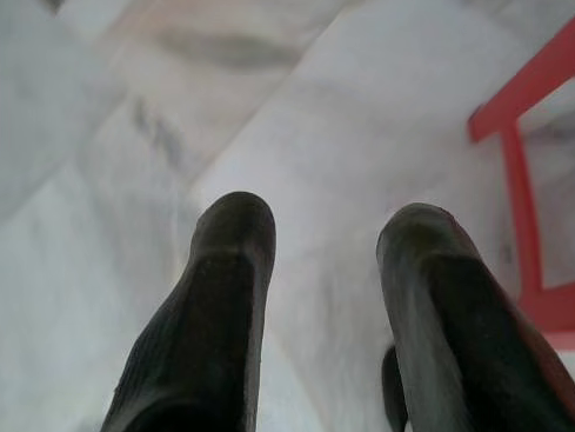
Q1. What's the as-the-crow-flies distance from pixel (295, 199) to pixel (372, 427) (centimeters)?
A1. 32.6 cm

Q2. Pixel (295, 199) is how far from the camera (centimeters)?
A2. 70.4 cm

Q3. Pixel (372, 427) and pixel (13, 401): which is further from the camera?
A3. pixel (13, 401)

